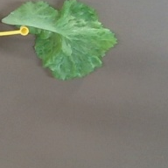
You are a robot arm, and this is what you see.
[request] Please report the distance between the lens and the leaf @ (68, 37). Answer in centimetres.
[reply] 50.9 centimetres.
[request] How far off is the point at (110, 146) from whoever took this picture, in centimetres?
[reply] 60.8 centimetres.
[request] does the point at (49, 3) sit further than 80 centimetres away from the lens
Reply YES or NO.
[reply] NO.
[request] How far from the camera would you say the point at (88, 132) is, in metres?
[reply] 0.592 metres.
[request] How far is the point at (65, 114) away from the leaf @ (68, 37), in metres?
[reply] 0.136 metres.
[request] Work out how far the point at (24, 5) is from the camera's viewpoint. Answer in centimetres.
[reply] 47.8 centimetres.
